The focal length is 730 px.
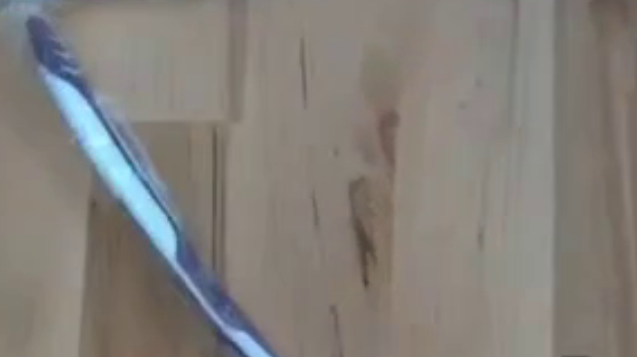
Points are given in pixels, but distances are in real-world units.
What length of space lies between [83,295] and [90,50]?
71 millimetres

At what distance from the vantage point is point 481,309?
190 mm

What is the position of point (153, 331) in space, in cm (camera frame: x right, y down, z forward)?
(-4.5, 4.3, 20.1)

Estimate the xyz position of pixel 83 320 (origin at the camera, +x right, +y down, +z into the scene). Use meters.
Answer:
(-0.065, 0.040, 0.204)

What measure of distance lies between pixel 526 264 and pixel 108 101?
12.7cm

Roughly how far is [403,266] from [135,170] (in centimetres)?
8.0

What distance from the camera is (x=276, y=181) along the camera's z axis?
20.5 cm

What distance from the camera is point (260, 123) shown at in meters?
0.210

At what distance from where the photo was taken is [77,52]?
22.2 cm

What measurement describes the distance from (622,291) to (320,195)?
8.6 centimetres

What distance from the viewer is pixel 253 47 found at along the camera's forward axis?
8.46 inches

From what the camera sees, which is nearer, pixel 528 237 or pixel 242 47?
pixel 528 237

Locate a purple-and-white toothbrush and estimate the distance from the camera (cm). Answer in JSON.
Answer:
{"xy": [188, 280], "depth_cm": 20.1}

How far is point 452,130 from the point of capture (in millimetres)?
202

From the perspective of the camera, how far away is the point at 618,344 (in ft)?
0.599

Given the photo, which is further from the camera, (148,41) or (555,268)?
(148,41)

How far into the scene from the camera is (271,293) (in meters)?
0.199
